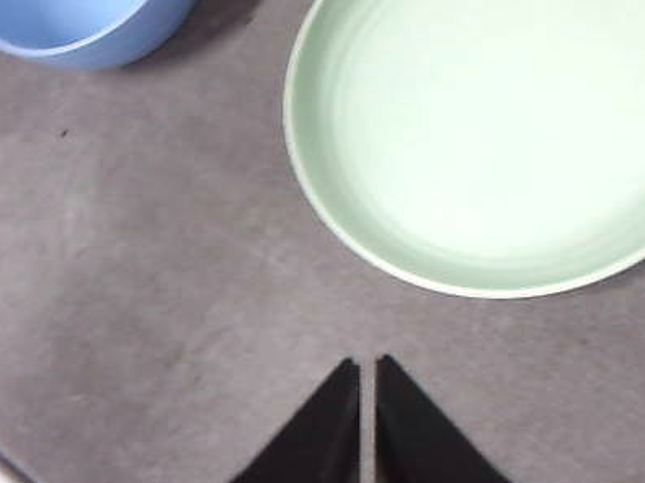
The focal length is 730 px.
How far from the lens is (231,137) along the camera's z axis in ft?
1.25

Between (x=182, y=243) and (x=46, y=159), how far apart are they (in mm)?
107

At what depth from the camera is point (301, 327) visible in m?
0.34

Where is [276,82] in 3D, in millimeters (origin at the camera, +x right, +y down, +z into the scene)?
(-24, -83, 383)

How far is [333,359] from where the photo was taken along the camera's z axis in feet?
1.08

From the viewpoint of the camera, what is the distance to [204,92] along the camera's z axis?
39.7 centimetres

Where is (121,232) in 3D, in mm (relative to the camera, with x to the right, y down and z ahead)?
(-103, -5, 388)

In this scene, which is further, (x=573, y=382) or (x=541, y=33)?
(x=541, y=33)

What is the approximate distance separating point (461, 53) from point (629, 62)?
7.7 cm

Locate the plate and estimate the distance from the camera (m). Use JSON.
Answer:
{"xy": [523, 85], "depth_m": 0.333}

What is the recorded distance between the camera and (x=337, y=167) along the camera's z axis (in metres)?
0.35

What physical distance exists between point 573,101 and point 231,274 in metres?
0.18

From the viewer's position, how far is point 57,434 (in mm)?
366

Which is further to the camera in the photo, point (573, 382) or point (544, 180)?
point (544, 180)

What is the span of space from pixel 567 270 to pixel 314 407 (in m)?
0.21

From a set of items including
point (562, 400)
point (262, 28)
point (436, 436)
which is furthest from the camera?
point (262, 28)

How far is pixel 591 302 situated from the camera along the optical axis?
29.8 centimetres

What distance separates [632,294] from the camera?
0.29m
